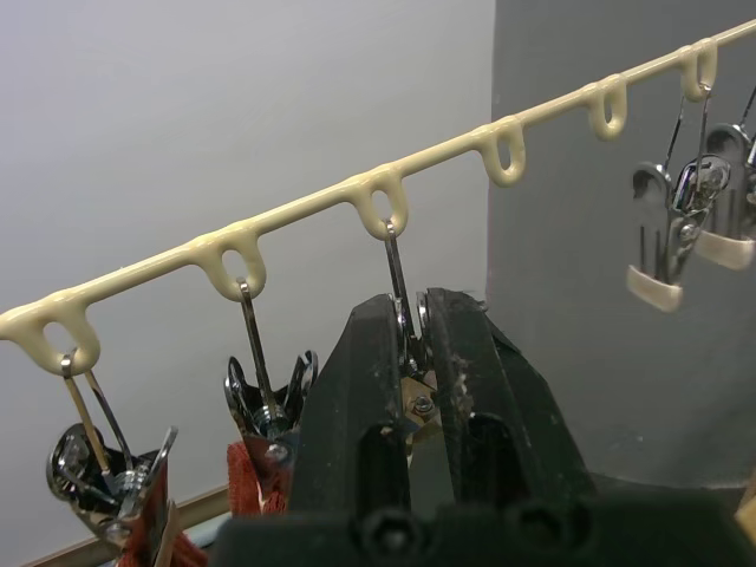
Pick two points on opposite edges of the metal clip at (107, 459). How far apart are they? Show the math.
True size ≈ 3.4 cm
Edge pixels: (51, 451), (165, 468)
Apparent size = √((165 - 51)² + (468 - 451)²) = 115 px
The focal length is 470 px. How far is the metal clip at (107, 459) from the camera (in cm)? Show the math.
Distance = focal length × true size / apparent size = 470 × 3.4 / 115 = 13.9 cm
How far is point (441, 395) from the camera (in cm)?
7.4
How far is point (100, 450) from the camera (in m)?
0.124
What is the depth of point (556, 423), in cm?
6.7
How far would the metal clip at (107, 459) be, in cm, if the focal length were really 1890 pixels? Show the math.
Distance = focal length × true size / apparent size = 1890 × 3.4 / 115 = 55.9 cm
